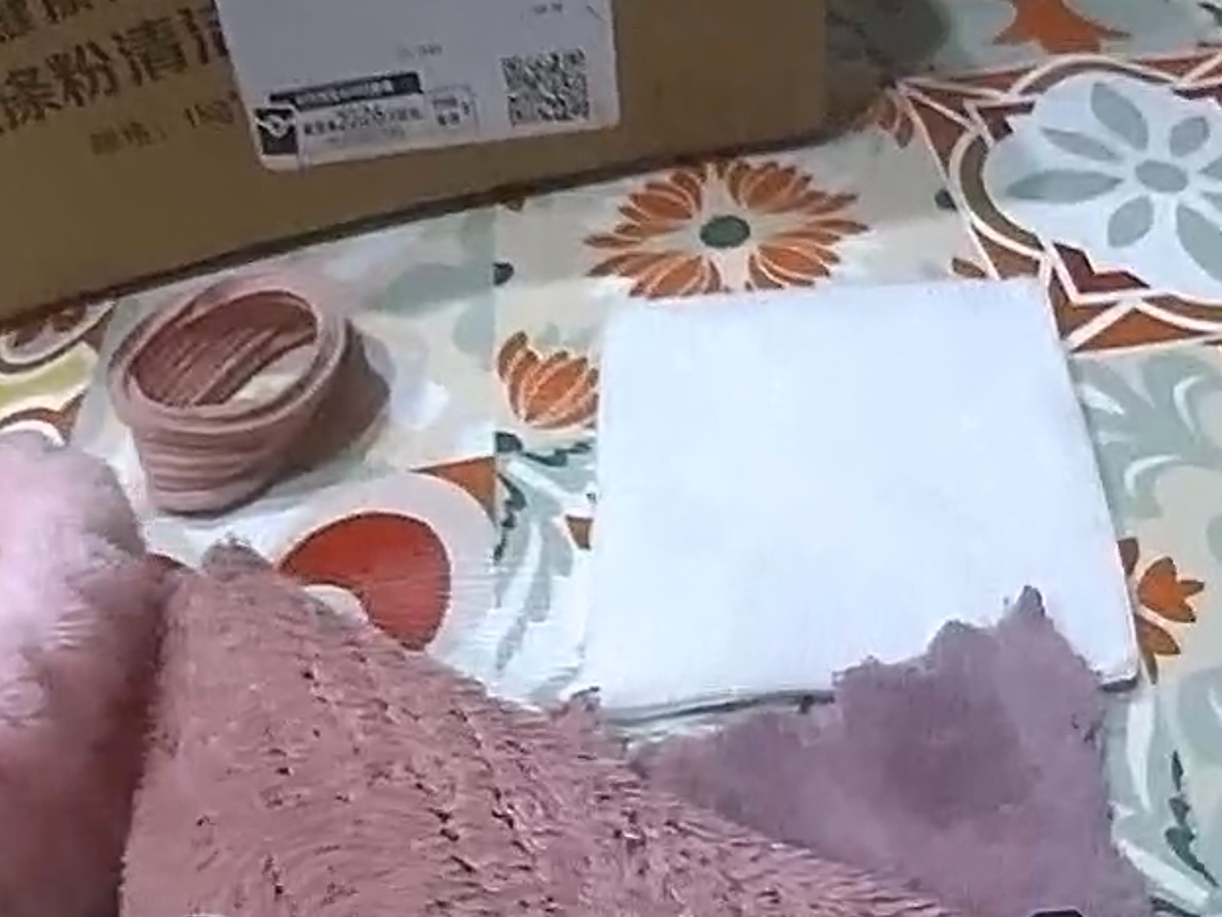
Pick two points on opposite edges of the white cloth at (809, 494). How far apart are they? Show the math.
Real size ≈ 7.7 cm
Edges: (593, 511), (1097, 472)
Size in pixels = √((1097 - 593)² + (511 - 472)²) = 506 px
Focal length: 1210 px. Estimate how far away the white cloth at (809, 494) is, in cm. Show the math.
Depth = focal length × real size / size in pixels = 1210 × 7.7 / 506 = 18.4 cm
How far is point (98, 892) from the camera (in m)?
0.146
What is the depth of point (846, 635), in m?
0.164
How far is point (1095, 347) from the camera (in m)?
0.191
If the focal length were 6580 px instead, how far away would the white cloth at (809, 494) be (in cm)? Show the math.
Depth = focal length × real size / size in pixels = 6580 × 7.7 / 506 = 100.1 cm
